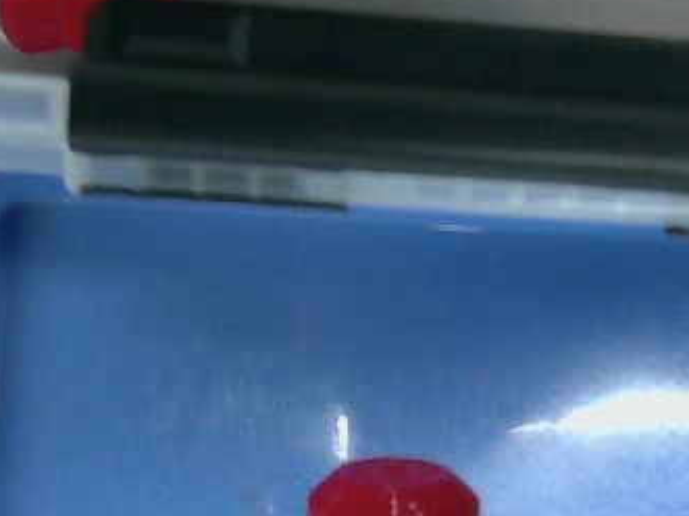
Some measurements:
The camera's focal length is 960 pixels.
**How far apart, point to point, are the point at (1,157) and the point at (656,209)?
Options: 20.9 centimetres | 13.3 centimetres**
13.3 centimetres

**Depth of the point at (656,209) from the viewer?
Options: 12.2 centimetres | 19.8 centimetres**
19.8 centimetres

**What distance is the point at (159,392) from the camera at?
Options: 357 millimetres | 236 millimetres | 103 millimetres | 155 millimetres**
357 millimetres

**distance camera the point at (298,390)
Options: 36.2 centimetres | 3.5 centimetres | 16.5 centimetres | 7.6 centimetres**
36.2 centimetres

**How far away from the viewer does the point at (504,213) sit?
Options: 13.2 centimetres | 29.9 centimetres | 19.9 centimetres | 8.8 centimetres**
19.9 centimetres

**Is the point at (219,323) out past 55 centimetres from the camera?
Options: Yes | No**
No

